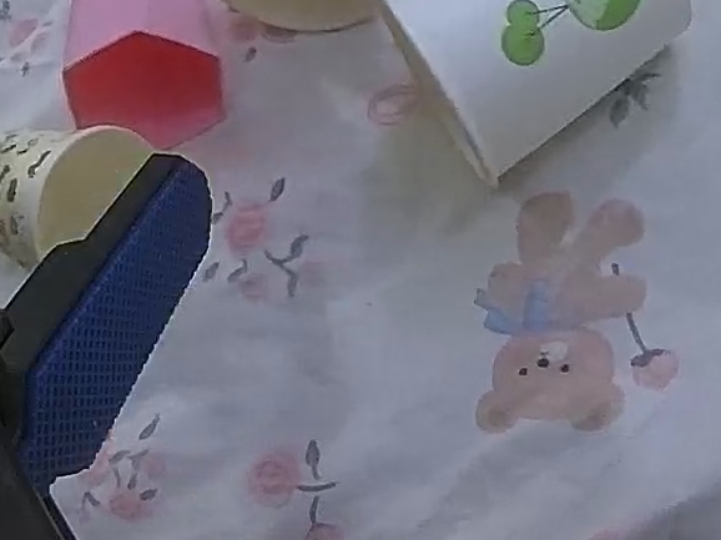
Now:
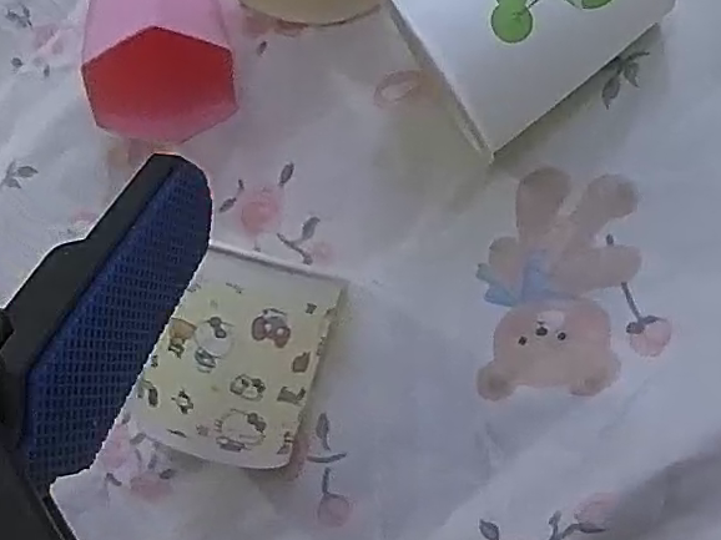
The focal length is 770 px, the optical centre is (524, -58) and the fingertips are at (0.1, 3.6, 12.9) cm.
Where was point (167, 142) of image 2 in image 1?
[156, 147]
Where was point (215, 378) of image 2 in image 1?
[198, 399]
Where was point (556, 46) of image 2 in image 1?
[567, 68]
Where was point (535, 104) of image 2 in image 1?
[543, 126]
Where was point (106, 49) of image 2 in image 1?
[89, 53]
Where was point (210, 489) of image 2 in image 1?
[193, 512]
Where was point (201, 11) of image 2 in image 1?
[188, 15]
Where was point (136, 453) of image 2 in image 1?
[115, 472]
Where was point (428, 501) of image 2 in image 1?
[422, 534]
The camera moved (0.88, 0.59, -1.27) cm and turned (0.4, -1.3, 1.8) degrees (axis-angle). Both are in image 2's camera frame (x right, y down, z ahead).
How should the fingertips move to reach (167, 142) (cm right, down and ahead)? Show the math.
Match in image 1: (156, 147)
Lens distortion: too large to triangulate
Estimated depth ~ 30.3 cm
Right of the camera ~ -15.6 cm
Down from the camera ~ 8.8 cm
From the fingertips = (right, down, depth) - fingertips = (-15.6, 8.8, 30.3) - (0.1, 3.6, 12.9) = (-15.7, 5.2, 17.4) cm
Between the fingers? no
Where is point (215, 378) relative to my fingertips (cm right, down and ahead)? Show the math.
Match in image 1: (198, 399)
Lens distortion: too large to triangulate
Estimated depth ~ 23.5 cm
Right of the camera ~ -11.5 cm
Down from the camera ~ 16.1 cm
From the fingertips = (right, down, depth) - fingertips = (-11.5, 16.1, 23.5) - (0.1, 3.6, 12.9) = (-11.6, 12.5, 10.6) cm
Between the fingers? no
